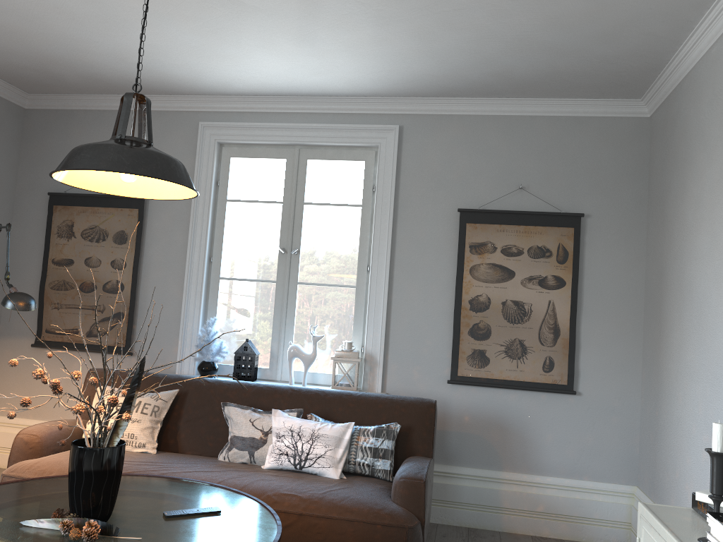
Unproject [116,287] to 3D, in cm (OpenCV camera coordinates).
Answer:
(-175, 15, 446)

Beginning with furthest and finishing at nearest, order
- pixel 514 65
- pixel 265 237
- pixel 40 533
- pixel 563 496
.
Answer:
1. pixel 265 237
2. pixel 563 496
3. pixel 514 65
4. pixel 40 533

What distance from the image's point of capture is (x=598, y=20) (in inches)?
117

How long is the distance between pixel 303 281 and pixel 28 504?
7.58 feet

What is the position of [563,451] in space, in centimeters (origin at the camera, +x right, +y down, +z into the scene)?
(125, 115, 389)

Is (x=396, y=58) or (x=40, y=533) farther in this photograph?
(x=396, y=58)

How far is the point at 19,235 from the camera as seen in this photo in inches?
184

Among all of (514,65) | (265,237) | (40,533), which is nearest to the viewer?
(40,533)

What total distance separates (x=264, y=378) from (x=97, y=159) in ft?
8.31

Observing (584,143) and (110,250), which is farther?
(110,250)

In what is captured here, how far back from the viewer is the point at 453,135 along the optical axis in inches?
165

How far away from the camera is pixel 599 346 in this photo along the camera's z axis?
3906 mm

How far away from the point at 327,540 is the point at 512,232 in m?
2.21

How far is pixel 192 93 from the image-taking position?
14.5 ft

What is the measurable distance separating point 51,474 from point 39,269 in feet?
6.72

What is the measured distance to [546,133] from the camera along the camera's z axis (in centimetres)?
408

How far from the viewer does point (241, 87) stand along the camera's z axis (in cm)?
421

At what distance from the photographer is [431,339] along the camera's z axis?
4.08 metres

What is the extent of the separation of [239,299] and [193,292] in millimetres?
323

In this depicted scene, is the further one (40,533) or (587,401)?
(587,401)

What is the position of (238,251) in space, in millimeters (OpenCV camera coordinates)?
(-869, -108, 4414)

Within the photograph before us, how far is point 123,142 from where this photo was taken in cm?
213

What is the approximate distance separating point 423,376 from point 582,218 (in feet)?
4.72
